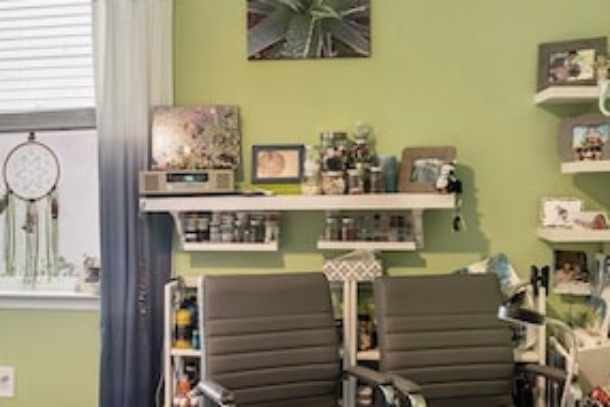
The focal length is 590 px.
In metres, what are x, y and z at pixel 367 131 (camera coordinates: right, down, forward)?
(0.27, -0.32, 2.64)

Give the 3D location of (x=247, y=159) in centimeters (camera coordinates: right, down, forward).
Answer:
(-27, -20, 272)

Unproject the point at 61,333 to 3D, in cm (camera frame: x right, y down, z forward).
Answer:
(-117, 62, 280)

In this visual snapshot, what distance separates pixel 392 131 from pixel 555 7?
89 centimetres

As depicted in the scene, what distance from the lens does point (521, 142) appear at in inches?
104

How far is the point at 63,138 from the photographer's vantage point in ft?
9.45

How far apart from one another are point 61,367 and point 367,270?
60.8 inches

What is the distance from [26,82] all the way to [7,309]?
43.4 inches

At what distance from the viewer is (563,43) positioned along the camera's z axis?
2.53 m

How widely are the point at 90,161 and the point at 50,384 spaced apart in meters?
1.09

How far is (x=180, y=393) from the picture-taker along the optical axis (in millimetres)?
2509

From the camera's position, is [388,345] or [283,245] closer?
[388,345]

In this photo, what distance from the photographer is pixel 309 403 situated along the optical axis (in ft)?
7.65

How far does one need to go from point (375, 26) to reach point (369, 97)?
1.05 ft

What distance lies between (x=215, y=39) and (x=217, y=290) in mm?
1190

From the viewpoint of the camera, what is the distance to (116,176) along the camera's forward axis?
263cm

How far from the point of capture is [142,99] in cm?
264

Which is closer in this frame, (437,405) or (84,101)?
(437,405)

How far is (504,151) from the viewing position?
2.65m

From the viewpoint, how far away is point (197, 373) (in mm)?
2623
